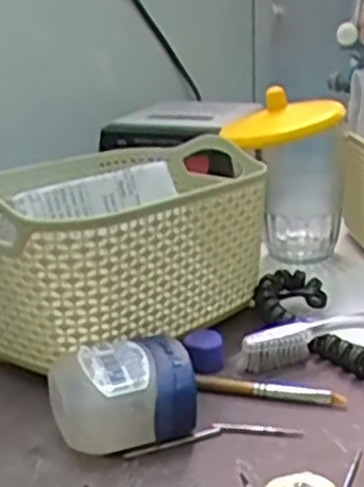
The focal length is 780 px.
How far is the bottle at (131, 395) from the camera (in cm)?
34.5
